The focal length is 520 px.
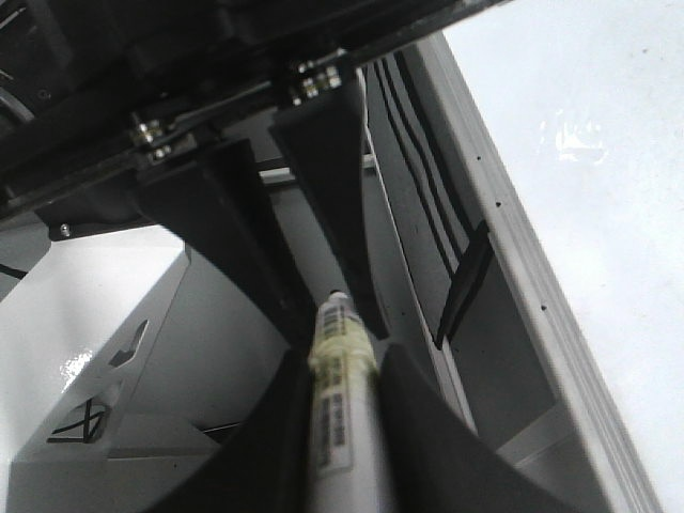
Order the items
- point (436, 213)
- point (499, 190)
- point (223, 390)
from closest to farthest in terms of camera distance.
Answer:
point (499, 190) → point (436, 213) → point (223, 390)

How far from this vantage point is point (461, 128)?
0.33m

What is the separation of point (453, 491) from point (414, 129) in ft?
1.70

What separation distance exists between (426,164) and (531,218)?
0.26 m

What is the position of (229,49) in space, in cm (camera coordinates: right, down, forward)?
(-2.6, -4.3, 11.5)

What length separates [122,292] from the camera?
39.5 centimetres

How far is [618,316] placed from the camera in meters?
0.24

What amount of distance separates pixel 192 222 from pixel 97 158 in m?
0.03

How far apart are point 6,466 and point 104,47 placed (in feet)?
1.32

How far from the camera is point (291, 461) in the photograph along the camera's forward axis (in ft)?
0.24

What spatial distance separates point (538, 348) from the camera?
262mm

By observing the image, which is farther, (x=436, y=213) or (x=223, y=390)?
(x=223, y=390)

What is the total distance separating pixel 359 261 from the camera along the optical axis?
0.14m

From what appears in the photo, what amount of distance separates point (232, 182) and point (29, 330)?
0.35m

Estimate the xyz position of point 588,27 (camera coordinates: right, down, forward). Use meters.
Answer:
(0.133, -0.120, 0.290)

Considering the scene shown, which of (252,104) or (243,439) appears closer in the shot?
(243,439)

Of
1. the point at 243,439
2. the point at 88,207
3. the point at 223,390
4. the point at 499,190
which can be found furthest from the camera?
the point at 223,390

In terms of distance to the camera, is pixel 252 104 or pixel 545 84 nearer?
pixel 252 104

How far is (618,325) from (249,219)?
0.18 m

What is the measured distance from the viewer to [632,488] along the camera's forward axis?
0.21 m

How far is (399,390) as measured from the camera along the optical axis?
92 mm

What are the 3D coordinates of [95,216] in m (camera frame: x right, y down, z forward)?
(-0.185, -0.021, 0.390)

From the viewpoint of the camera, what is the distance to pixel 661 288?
23.2cm
